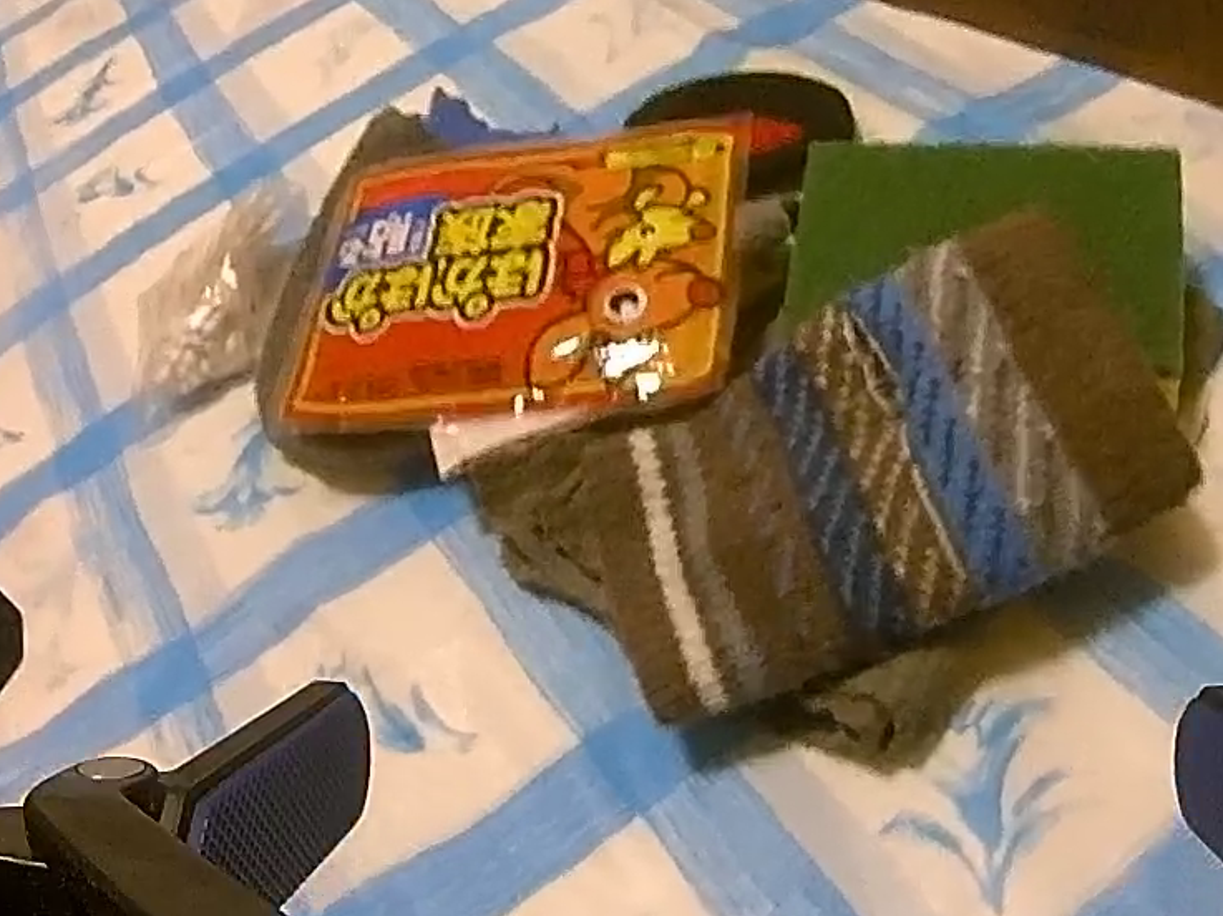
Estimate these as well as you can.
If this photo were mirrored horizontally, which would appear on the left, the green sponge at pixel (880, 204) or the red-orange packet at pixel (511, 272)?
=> The green sponge.
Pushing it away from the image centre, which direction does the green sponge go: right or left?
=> Right.
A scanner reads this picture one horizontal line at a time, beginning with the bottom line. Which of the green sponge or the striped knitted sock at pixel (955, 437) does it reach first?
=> The striped knitted sock.
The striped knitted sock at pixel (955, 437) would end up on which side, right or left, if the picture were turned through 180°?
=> Left.
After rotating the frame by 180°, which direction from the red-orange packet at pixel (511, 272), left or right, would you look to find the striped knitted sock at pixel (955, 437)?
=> Left.
